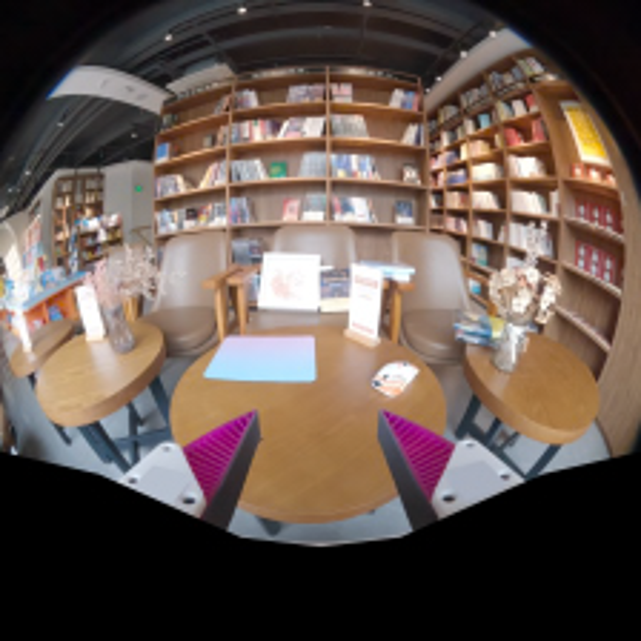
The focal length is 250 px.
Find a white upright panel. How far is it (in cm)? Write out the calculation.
Location: (290, 281)
Edges: (261, 281), (319, 281)
Size in the image = 319 - 261 = 58 px
Real size ≈ 28.0 cm
Distance = focal length × real size / size in the image = 250 × 28.0 / 58 = 120.7 cm
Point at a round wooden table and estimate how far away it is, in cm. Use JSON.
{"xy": [316, 430], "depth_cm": 40.4}
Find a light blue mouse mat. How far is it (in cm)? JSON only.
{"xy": [264, 359], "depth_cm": 60.4}
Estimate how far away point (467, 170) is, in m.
2.47
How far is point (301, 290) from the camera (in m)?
1.19
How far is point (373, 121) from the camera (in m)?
1.77
